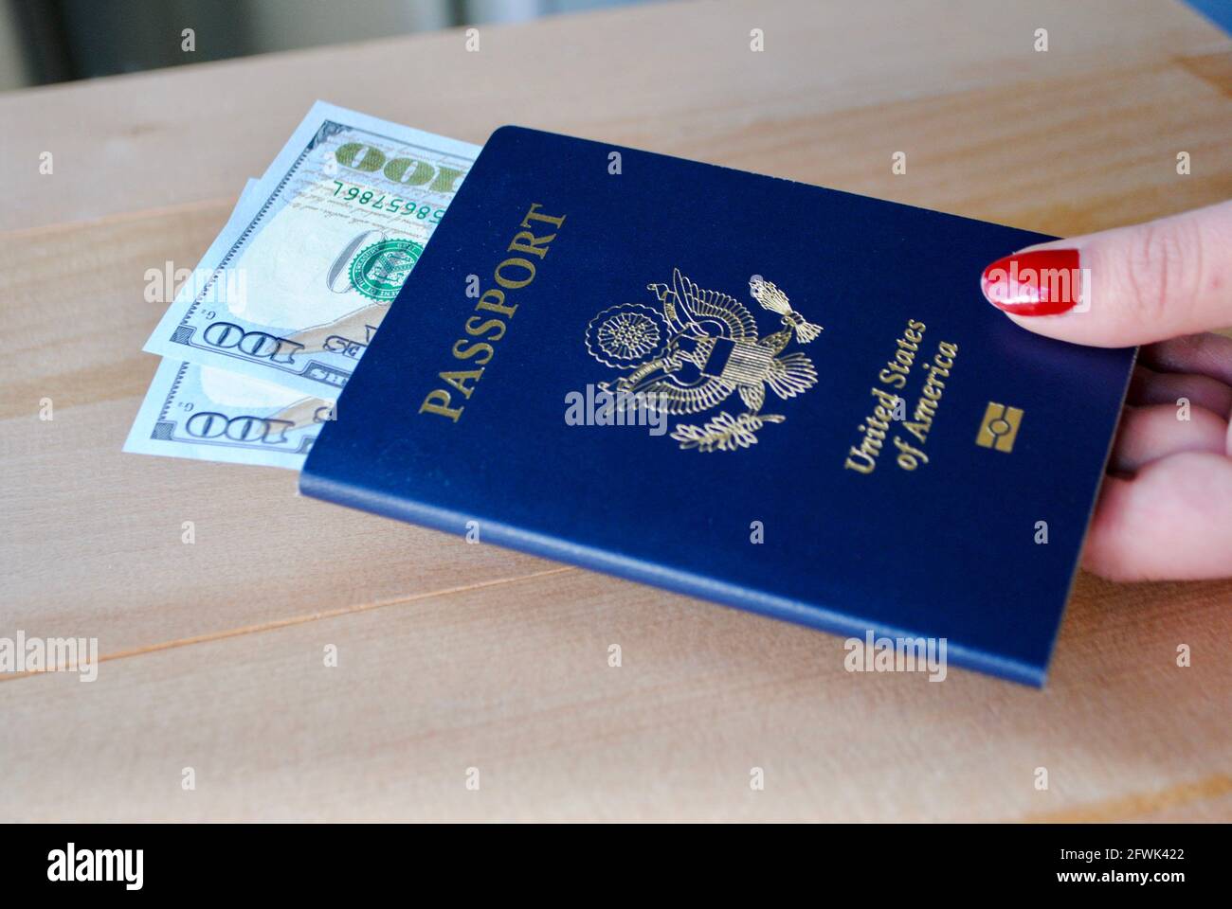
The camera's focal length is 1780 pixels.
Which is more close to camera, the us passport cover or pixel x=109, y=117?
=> us passport cover
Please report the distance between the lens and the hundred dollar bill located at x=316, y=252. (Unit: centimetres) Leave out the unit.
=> 32.1
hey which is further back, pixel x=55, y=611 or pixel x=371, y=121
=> pixel x=371, y=121
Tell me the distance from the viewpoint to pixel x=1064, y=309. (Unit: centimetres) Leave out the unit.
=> 27.8
